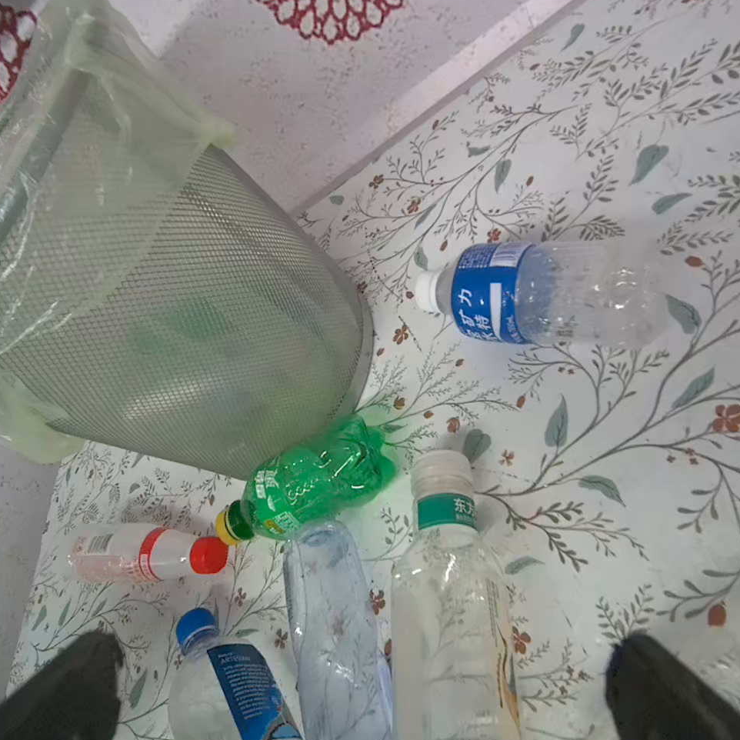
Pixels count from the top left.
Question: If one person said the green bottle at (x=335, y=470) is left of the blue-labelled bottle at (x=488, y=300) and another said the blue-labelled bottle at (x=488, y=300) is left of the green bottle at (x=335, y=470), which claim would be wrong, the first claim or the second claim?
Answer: The second claim

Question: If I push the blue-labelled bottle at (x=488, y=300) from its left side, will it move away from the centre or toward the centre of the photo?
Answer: Away from the centre

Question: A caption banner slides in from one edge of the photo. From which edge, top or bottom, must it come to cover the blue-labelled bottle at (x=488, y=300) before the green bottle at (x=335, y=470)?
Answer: Top

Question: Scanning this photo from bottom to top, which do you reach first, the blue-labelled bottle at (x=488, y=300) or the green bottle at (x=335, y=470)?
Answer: The green bottle

